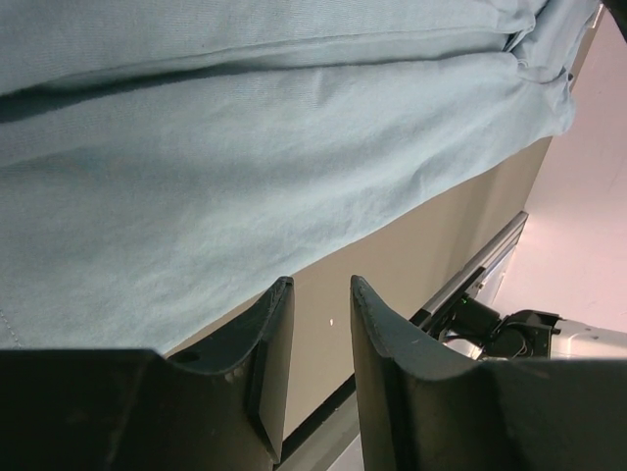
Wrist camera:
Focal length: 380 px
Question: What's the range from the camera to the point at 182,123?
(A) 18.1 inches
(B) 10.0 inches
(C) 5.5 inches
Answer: C

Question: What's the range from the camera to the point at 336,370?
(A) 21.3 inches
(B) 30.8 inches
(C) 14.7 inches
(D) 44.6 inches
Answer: C

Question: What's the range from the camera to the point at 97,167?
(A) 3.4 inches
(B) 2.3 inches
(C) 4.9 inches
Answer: C

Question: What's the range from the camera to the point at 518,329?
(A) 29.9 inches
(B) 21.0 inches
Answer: B

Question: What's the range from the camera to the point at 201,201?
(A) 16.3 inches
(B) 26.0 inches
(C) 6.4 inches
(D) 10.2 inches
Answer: C

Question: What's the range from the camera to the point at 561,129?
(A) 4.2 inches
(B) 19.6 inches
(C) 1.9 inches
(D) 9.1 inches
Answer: B

